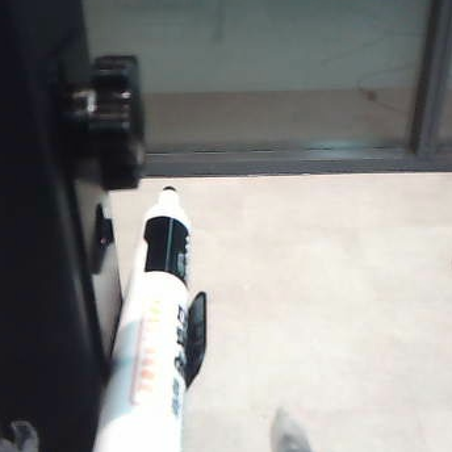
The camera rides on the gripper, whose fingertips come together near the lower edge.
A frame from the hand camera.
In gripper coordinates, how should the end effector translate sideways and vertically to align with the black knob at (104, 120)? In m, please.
Shift 0.008 m left and 0.046 m up.
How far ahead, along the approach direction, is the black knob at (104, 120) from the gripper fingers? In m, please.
About 0.024 m along the axis.
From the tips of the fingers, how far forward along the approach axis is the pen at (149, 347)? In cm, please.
The pen at (149, 347): 2.3 cm.
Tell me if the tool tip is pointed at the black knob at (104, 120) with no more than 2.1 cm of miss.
no
